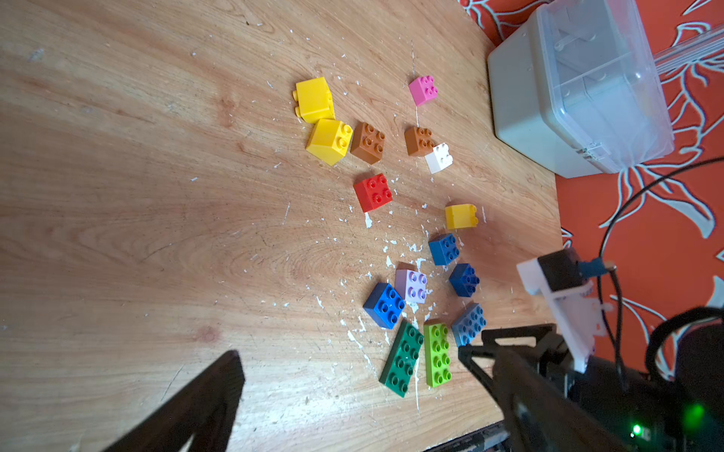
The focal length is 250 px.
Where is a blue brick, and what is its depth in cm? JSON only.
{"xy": [385, 305], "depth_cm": 25.9}
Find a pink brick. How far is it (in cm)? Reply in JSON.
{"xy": [423, 90], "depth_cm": 36.2}
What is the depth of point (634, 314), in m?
0.56
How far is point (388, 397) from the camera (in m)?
0.27
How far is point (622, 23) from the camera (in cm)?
37.4
